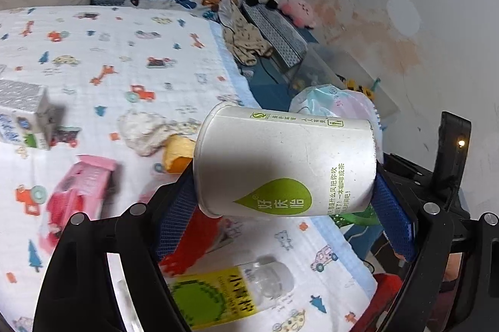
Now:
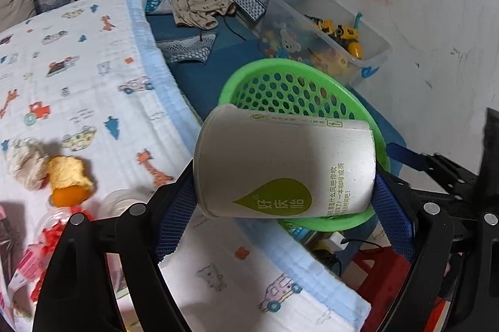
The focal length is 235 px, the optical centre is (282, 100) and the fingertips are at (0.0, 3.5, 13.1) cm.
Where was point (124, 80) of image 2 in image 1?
[220, 93]
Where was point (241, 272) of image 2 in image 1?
[301, 240]
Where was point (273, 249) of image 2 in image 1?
[321, 228]
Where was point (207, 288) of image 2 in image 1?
[280, 246]
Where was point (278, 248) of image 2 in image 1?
[325, 227]
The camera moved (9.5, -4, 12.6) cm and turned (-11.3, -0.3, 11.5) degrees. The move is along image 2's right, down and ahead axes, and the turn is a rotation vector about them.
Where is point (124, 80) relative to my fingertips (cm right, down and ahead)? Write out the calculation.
Same point in image 1: (220, 93)
Lens distortion: too large to triangulate
Depth: about 25.3 cm
Right of the camera: about -20.5 cm
Down from the camera: about -2.6 cm
From the fingertips = (right, down, depth) - fingertips = (-20.5, -2.6, 25.3) - (0.0, 3.5, 13.1) = (-20.5, -6.1, 12.2) cm
Between the fingers? no
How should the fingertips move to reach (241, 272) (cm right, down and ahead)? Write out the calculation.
Same point in image 1: (301, 240)
Lens distortion: too large to triangulate
Depth: about 16.9 cm
Right of the camera: about -3.7 cm
Down from the camera: about 15.8 cm
From the fingertips = (right, down, depth) - fingertips = (-3.7, 15.8, 16.9) - (0.0, 3.5, 13.1) = (-3.7, 12.3, 3.8) cm
Between the fingers? no
